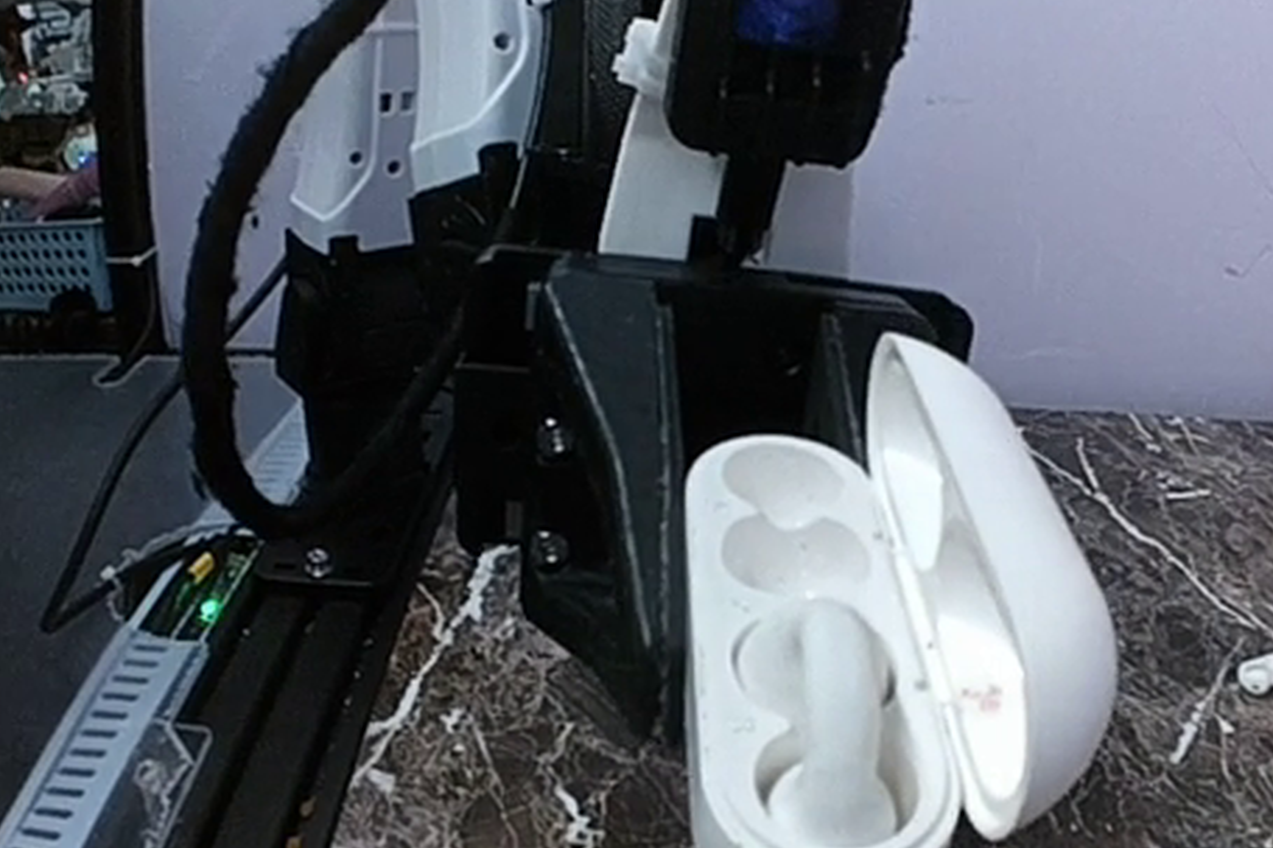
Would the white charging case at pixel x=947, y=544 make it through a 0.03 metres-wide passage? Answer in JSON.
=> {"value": false}
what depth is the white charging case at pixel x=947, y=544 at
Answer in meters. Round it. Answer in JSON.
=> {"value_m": 0.10}
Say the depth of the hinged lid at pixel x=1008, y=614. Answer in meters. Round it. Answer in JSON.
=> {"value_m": 0.08}
